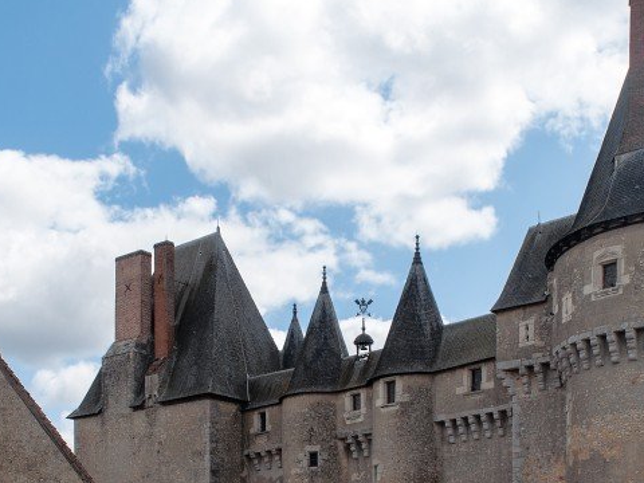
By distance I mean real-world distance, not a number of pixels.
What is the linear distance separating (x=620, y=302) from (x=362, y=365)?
539 inches

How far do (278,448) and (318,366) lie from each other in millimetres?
3231

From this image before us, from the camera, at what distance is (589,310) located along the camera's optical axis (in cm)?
3194

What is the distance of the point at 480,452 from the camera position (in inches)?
1499

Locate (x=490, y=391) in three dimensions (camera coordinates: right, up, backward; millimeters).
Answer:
(5011, -4458, -37776)

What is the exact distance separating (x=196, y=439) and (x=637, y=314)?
771 inches

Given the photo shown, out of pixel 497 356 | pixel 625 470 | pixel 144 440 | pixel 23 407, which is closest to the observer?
pixel 23 407

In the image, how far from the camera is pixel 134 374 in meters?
47.2

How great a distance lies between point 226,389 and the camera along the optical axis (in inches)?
1798

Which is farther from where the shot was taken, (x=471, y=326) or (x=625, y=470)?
(x=471, y=326)

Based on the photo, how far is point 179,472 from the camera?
45.3 m

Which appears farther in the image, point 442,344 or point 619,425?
point 442,344

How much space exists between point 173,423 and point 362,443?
26.0 feet

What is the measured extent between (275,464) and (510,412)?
10.5 m

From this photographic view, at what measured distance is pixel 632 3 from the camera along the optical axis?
35.0m

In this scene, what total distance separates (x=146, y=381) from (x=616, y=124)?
20418 mm

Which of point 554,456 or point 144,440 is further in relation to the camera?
point 144,440

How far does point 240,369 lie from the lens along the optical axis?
154 ft

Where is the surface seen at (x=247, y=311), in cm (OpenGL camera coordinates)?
(-290, -275, -4943)

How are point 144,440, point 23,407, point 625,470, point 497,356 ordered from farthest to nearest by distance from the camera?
point 144,440
point 497,356
point 625,470
point 23,407

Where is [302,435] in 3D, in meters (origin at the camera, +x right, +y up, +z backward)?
(-0.65, -6.54, -42.61)

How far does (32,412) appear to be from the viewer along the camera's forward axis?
66.1 ft

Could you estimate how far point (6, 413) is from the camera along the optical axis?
1981cm
